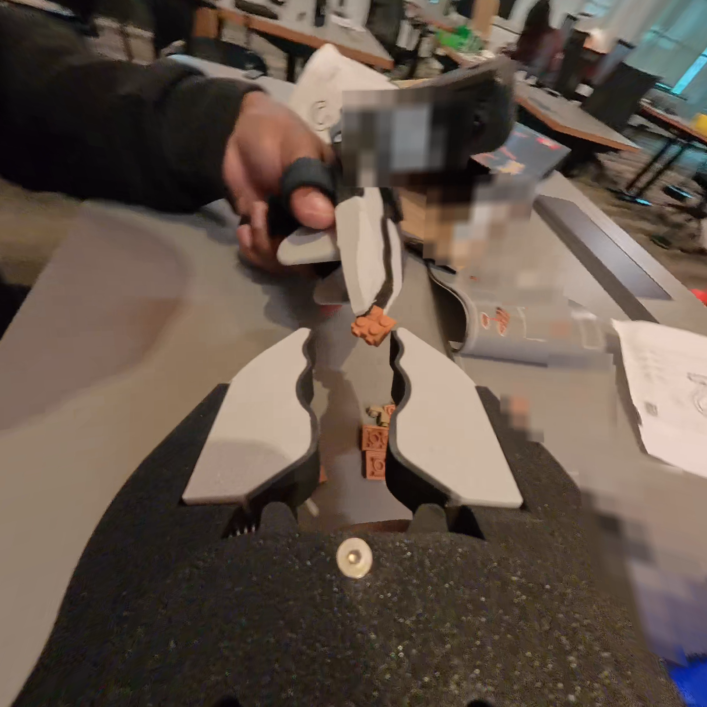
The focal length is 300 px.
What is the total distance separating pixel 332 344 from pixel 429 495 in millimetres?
167

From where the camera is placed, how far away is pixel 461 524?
64mm

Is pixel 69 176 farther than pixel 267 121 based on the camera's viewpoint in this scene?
Yes

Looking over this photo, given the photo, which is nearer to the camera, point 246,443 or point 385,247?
point 246,443

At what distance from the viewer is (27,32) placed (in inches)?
7.85

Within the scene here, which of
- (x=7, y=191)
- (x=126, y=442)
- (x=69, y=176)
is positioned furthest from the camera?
(x=7, y=191)

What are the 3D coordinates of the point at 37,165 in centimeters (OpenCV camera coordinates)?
(-24.6, -14.6, 23.1)

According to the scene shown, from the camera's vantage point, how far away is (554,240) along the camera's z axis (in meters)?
0.432

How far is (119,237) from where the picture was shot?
23.5 centimetres

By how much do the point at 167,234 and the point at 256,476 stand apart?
0.858ft

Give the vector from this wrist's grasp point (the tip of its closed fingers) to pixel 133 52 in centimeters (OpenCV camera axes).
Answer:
(-166.9, -227.8, 210.7)

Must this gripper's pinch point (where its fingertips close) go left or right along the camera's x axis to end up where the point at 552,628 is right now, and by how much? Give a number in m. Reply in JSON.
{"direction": "right", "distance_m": 0.029}

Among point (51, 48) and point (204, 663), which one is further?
point (51, 48)

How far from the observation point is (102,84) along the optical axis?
0.210 meters

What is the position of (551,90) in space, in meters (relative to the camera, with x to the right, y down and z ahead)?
(1.662, -2.206, 2.490)

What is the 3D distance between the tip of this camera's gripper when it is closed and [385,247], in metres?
0.069

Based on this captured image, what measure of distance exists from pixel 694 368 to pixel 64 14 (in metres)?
0.738

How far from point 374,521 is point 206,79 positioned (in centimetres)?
31.6

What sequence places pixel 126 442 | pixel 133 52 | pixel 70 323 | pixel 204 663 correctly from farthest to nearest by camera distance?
1. pixel 133 52
2. pixel 70 323
3. pixel 126 442
4. pixel 204 663

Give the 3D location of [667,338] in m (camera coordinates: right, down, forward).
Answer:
(0.311, -0.014, 0.293)

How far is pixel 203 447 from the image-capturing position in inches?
2.85

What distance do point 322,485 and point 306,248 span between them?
0.428 ft

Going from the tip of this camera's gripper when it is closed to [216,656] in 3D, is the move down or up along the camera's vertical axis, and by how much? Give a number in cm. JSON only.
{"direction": "down", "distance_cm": 5.0}

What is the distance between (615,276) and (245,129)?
1.592ft

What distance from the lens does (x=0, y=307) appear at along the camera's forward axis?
18.7 cm

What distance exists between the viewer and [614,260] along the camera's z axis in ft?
1.449

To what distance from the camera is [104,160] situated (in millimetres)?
229
